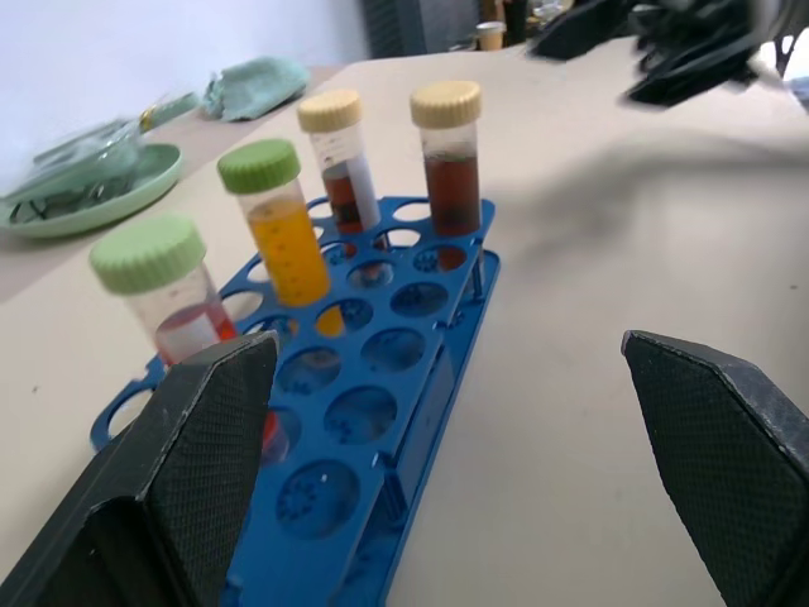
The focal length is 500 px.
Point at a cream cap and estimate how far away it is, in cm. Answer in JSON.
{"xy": [448, 104], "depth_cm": 22.3}
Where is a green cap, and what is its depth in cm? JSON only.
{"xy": [149, 253], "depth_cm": 15.1}
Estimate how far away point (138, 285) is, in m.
0.151
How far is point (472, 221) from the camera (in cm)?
26.4
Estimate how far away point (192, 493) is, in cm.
6.5
